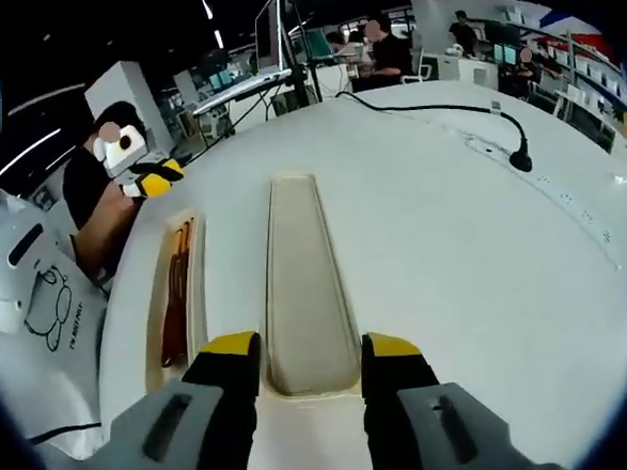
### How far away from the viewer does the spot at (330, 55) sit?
127.3 centimeters

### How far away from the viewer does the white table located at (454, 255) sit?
15.1 centimeters

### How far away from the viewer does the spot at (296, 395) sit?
9.5 centimeters

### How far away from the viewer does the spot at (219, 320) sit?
16.2 centimeters

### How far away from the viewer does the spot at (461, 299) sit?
12.6 centimeters

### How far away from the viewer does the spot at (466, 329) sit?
11.1 centimeters

